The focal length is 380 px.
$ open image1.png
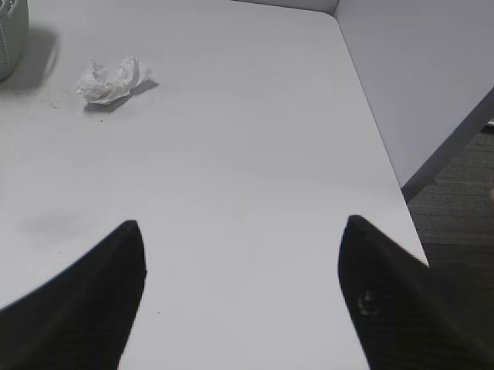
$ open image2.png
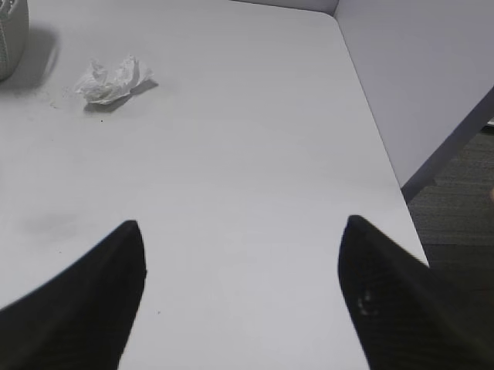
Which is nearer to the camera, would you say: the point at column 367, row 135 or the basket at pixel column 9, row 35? the basket at pixel column 9, row 35
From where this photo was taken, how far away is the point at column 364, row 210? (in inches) 16.6 inches
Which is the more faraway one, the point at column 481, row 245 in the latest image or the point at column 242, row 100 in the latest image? the point at column 481, row 245 in the latest image
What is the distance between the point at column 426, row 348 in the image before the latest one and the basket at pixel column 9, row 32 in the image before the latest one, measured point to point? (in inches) 19.2 inches
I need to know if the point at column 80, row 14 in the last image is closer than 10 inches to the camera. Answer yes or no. no
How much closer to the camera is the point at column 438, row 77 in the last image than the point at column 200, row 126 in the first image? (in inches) 2.4 inches
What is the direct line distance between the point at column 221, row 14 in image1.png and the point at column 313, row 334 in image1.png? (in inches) 19.4 inches
